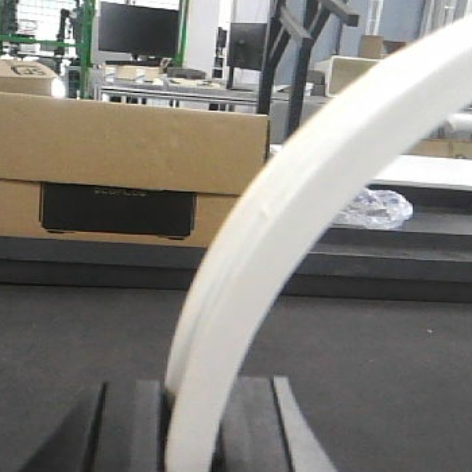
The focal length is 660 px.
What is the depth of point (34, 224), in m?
1.006
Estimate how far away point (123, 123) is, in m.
0.988
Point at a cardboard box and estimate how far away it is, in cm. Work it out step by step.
Position in the image: (72, 169)
Endpoints: (107, 240), (118, 104)
Apparent span = √((118 − 107)² + (240 − 104)²) = 136 px
Real span ≈ 20.7 cm
Depth = focal length × real span ÷ apparent span = 660 × 20.7 ÷ 136 = 100.5 cm
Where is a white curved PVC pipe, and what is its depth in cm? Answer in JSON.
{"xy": [403, 97], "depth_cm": 7.8}
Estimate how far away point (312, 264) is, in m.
1.052
